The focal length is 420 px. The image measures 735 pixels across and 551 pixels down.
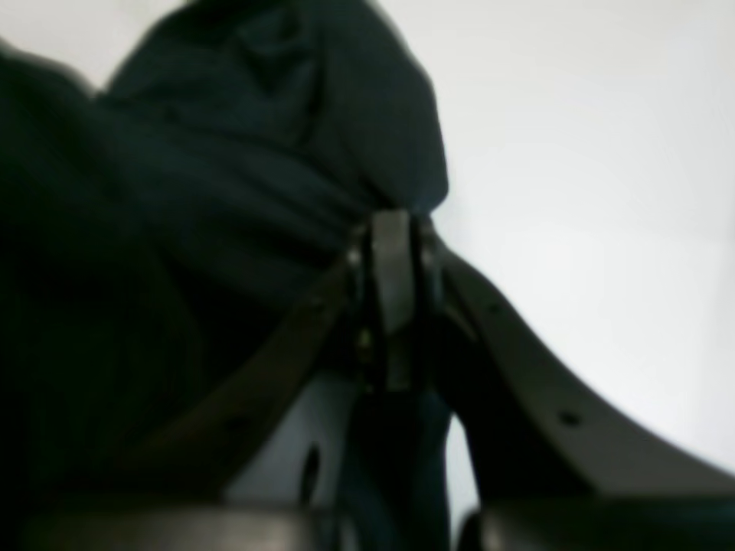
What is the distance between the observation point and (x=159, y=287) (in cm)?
16.3

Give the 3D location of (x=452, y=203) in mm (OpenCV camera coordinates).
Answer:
(42, -36, 206)

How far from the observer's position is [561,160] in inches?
8.64

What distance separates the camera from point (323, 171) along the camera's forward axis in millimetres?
186

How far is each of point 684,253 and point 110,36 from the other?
31.1 cm

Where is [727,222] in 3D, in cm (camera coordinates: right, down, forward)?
(20.8, -3.1, 22.2)

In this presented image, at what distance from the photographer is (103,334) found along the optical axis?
0.159 meters

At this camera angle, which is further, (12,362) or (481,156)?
(481,156)

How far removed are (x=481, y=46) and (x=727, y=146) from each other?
164 millimetres

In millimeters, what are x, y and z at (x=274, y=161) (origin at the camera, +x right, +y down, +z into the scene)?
(-39, -48, 183)

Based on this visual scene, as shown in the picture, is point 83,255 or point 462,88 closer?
point 83,255

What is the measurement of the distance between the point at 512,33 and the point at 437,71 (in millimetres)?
57

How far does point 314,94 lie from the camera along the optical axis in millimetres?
197

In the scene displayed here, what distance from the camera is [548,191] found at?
0.214m

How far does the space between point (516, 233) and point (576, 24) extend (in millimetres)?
147

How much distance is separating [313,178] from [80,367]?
0.358 ft

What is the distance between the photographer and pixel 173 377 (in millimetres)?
157

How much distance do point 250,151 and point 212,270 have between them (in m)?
0.054

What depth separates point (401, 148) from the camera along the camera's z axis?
0.192m

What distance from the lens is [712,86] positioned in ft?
0.807
